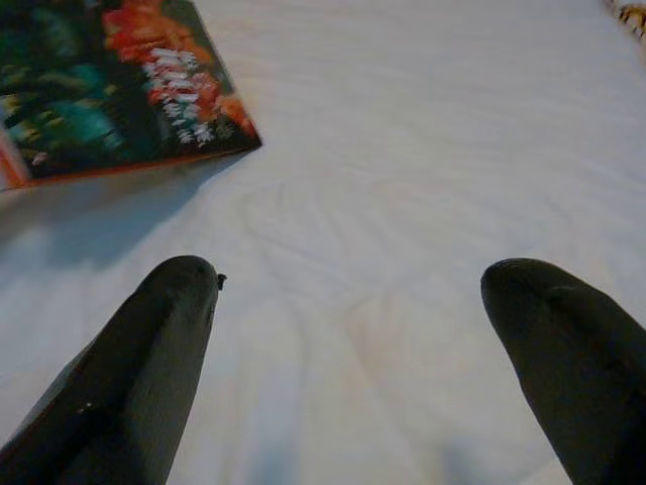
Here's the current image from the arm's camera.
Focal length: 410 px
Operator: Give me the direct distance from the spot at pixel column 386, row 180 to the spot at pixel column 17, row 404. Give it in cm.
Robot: About 25.8 cm apart.
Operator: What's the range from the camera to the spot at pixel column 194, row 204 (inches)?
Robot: The depth is 11.2 in.
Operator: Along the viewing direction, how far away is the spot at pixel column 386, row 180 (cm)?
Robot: About 31.4 cm.
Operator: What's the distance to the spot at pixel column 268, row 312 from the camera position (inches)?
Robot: Its depth is about 8.9 in.
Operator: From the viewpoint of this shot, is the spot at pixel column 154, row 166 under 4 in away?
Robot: No
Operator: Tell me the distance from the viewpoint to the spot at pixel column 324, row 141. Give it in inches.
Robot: I'd estimate 13.7 in.
